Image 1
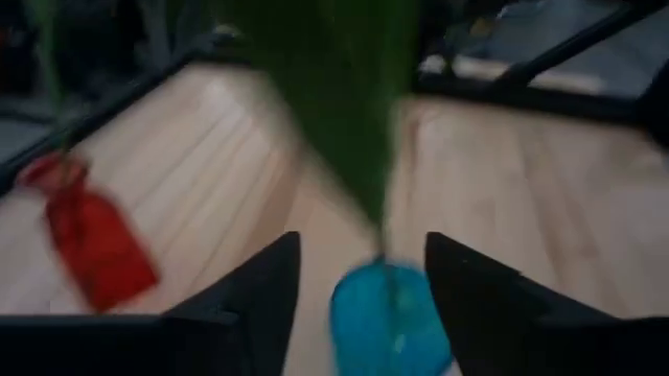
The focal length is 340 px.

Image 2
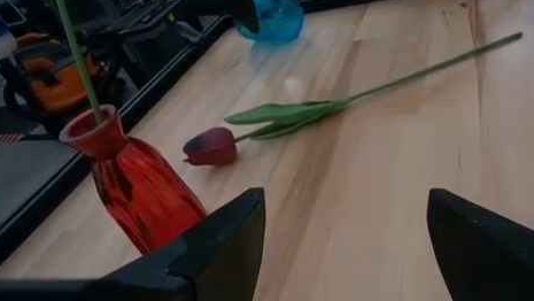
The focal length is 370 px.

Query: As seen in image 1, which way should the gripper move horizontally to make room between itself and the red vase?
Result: Right
